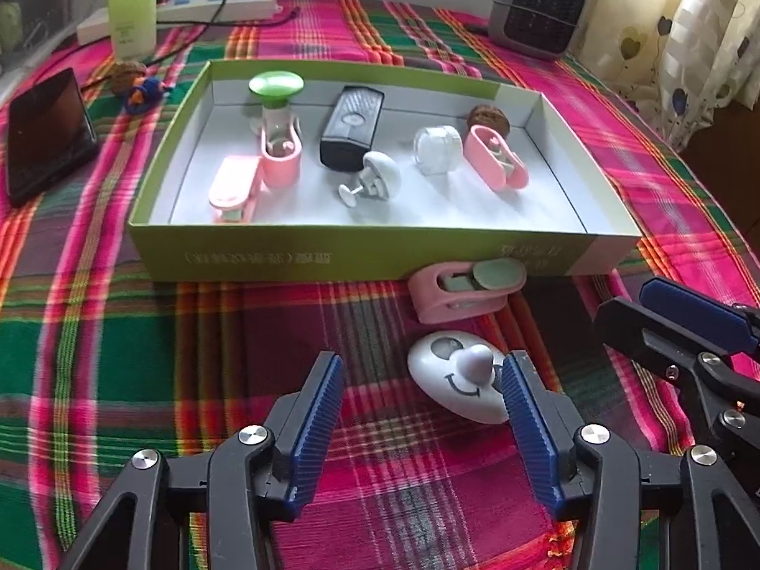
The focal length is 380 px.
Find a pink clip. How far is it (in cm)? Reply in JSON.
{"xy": [486, 149], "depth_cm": 22.5}
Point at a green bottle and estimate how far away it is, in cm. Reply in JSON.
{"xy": [140, 9], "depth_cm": 21.1}
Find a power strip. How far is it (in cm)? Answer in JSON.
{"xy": [247, 4], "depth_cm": 31.7}
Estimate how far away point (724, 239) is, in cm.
29.0
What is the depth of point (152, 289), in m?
0.14
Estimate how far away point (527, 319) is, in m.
0.18
